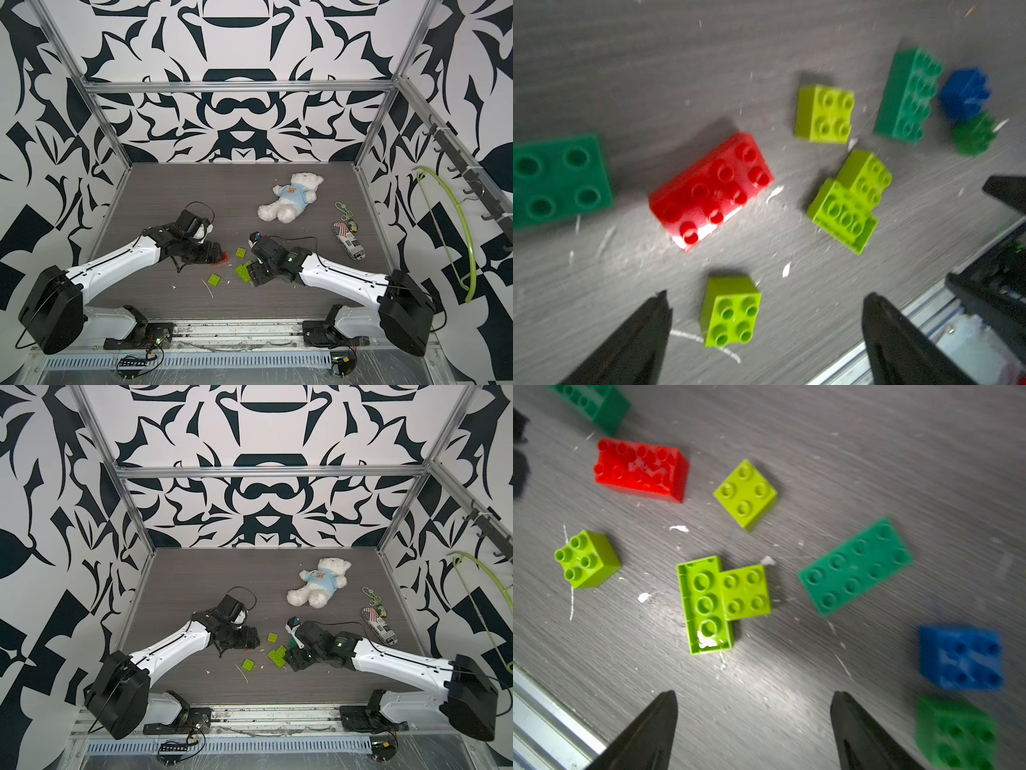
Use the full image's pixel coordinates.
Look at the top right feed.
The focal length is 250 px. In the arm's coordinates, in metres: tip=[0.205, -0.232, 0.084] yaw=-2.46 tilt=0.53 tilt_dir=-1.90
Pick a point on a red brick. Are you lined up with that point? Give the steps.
Red brick: at (711, 187)
Going straight down, the gripper lands at: (709, 232)
Error right in the image ≈ -0.002 m
Error up in the image ≈ 0.034 m
Image right, in the arm's axes = (cos(yaw), sin(yaw)) = (cos(-2.46), sin(-2.46)) = (-0.777, -0.630)
Image up, in the arm's axes = (-sin(yaw), cos(yaw)) = (0.630, -0.777)
Move = error right × image right + error up × image up = -0.002 × (-0.777, -0.630) + 0.034 × (0.630, -0.777) = (0.023, -0.025) m
New position = tip + move = (0.205, -0.232) + (0.023, -0.025) = (0.228, -0.257) m
Length of the move = √(0.023² + (-0.025)²) = 0.034 m
Lined up (within 0.02 m)? 0.034 ≥ 0.02, so no
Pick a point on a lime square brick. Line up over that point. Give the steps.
Lime square brick: at (731, 312)
Going straight down, the gripper lands at: (709, 232)
Error right in the image ≈ 0.007 m
Error up in the image ≈ -0.043 m
Image right, in the arm's axes = (cos(yaw), sin(yaw)) = (cos(-2.46), sin(-2.46)) = (-0.777, -0.630)
Image up, in the arm's axes = (-sin(yaw), cos(yaw)) = (0.630, -0.777)
Move = error right × image right + error up × image up = 0.007 × (-0.777, -0.630) + (-0.043) × (0.630, -0.777) = (-0.033, 0.029) m
New position = tip + move = (0.205, -0.232) + (-0.033, 0.029) = (0.172, -0.203) m
Length of the move = √((-0.033)² + 0.029²) = 0.044 m
Lined up before the move (within 0.02 m)? 0.044 ≥ 0.02, so no
